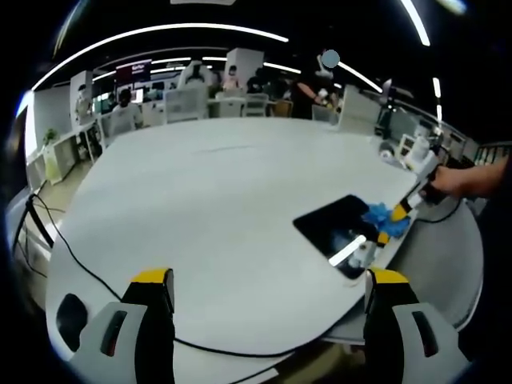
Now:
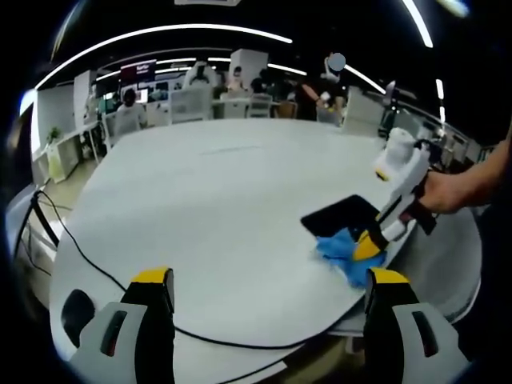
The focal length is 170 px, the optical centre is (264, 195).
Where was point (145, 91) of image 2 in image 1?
[140, 91]
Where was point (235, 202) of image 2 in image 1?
[228, 204]
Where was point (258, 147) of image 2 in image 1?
[252, 147]
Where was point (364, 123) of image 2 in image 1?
[360, 122]
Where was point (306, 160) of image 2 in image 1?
[301, 159]
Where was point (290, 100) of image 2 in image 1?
[286, 99]
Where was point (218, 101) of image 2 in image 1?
[214, 100]
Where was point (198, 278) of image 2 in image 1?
[190, 281]
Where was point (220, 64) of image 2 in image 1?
[216, 63]
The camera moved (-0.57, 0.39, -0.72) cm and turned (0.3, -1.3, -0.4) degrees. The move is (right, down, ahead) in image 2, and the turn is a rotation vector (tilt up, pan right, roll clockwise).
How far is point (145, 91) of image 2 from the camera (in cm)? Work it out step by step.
In image 1: (140, 91)
Lens distortion: too large to triangulate
Depth by eye ≈ 201.7 cm
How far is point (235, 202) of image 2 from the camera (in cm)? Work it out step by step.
In image 1: (228, 204)
Lens distortion: small
Without the rotation = (228, 204) rotated by (-0.3, 1.3, 0.4) degrees = (232, 205)
Disparity in x = 232 − 235 = -3 px, too small to triangulate
Depth by eye ≈ 35.8 cm
